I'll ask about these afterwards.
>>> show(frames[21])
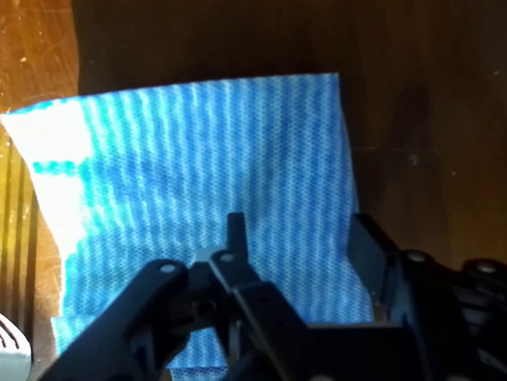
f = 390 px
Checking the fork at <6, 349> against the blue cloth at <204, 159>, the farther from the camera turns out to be the fork.
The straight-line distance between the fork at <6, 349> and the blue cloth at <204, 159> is fifteen centimetres.
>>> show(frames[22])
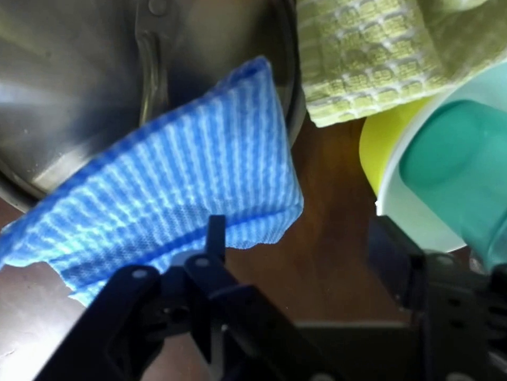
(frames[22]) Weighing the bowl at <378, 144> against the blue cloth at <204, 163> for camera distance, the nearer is the blue cloth.
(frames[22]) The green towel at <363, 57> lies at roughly seventeen centimetres from the camera.
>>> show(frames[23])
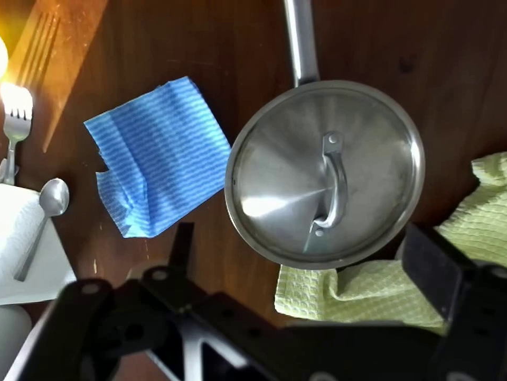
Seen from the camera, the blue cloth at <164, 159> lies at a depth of forty-three centimetres.
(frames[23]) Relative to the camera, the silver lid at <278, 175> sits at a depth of thirty-eight centimetres.
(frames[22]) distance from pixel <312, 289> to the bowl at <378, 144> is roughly seventeen centimetres
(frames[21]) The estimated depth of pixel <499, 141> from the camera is eighteen centimetres.
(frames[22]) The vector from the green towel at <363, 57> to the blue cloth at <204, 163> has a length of nine centimetres.
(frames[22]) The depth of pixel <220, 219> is fifteen centimetres.
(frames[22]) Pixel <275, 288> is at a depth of thirty-four centimetres.
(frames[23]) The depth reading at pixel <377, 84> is forty-four centimetres.
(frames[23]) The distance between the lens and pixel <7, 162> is forty-two centimetres.
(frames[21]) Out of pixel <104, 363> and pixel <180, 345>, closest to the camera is pixel <104, 363>.
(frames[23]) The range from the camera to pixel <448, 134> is forty-seven centimetres.
